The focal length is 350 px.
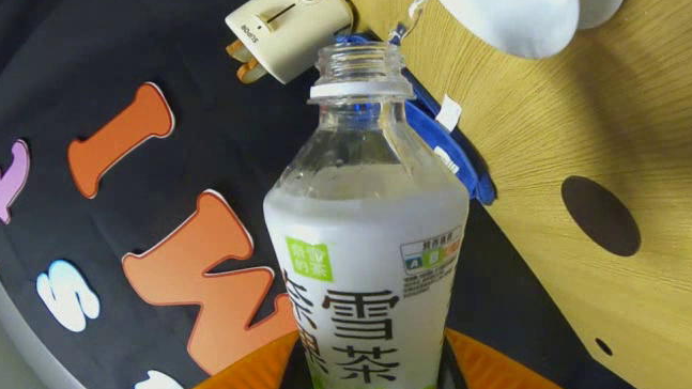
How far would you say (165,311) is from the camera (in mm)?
597

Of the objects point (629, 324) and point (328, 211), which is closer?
point (328, 211)

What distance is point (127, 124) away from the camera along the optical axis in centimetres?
57.3

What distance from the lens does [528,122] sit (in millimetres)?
250

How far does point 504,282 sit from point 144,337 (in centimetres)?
76.3

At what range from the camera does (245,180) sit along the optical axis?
1.913 ft

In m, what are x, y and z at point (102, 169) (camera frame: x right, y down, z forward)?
(-0.515, -0.057, 0.586)

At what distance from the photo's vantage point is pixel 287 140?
0.59 metres

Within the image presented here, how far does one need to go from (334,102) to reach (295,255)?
4.6 cm

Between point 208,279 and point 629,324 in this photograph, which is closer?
point 629,324

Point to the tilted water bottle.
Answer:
(367,268)

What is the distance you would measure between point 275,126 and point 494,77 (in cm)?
42.4

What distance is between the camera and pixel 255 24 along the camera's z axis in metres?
0.38

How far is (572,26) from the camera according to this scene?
0.260ft

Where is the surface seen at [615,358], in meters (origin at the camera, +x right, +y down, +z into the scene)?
(0.469, 0.338, 0.396)

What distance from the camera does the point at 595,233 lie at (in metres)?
0.26

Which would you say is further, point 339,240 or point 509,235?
point 509,235

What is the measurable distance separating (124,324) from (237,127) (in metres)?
0.57
